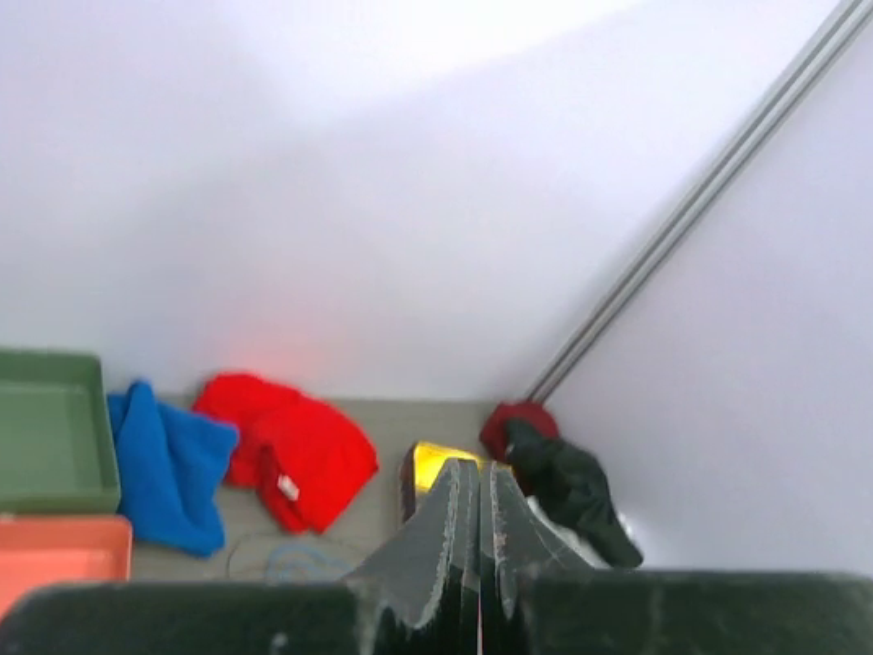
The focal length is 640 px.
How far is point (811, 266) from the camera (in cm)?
81.3
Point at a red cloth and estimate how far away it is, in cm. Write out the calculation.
Location: (307, 460)
Endpoints: (208, 385), (349, 500)
Size in pixels = sqrt((349 - 208)^2 + (500 - 385)^2) = 182 px
Actual size ≈ 22.5 cm
Depth = focal length * actual size / size in pixels = 640 * 22.5 / 182 = 79.1 cm
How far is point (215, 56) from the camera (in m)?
0.533
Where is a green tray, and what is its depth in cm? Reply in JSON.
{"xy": [39, 422], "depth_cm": 68.4}
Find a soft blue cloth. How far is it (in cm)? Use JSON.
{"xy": [173, 452], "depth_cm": 69.0}
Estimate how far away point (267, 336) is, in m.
0.803
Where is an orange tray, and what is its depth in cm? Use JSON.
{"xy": [21, 554], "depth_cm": 58.6}
